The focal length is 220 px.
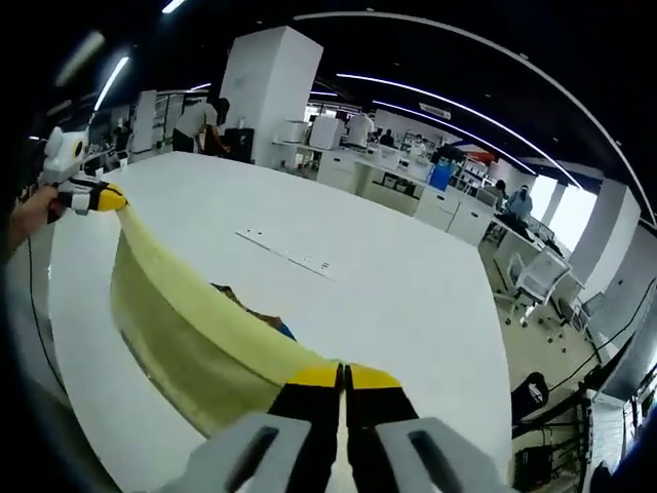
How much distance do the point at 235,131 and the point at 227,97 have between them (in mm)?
822

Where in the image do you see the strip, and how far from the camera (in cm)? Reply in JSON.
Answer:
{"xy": [286, 253], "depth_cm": 48.5}

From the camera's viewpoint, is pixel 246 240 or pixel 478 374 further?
pixel 246 240

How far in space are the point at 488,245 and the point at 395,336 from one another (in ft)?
13.369

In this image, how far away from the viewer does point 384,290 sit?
0.459 meters

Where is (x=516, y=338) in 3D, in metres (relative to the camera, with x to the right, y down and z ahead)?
(1.838, 0.793, 1.575)

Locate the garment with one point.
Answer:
[185,329]

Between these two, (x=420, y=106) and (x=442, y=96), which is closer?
(x=442, y=96)

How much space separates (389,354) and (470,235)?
212.9 cm

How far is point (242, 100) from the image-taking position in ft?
6.818

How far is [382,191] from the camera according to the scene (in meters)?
4.128

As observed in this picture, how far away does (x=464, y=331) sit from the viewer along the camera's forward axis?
40.0 centimetres

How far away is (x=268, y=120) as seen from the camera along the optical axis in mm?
2263

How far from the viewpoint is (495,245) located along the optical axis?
3.554m

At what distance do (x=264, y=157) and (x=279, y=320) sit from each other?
2790 mm

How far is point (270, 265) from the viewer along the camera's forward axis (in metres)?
0.439

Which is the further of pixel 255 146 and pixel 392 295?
pixel 255 146

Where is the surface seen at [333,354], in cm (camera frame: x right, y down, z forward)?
(-0.9, 14.0, 30.6)

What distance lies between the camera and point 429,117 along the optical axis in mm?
4608
